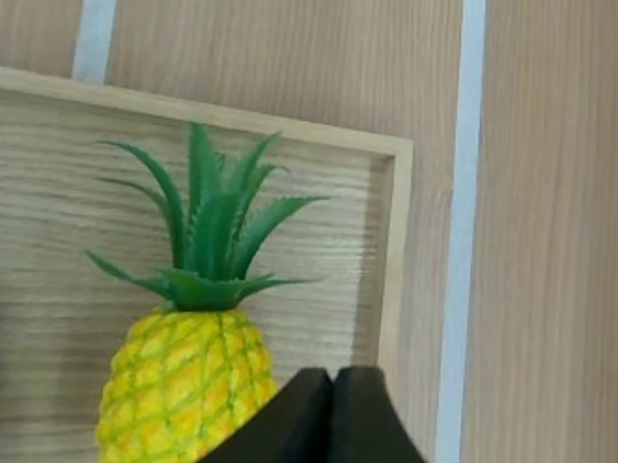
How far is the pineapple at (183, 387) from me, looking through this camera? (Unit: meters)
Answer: Looks like 0.235 meters.
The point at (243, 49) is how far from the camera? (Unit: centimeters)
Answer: 31.6 centimeters.
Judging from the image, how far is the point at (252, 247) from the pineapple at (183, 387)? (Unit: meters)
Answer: Around 0.051 meters.
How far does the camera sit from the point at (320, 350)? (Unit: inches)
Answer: Somewhere near 12.0 inches.
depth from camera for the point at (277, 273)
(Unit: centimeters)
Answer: Estimated at 30.4 centimeters.
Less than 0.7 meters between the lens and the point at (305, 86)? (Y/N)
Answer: Y
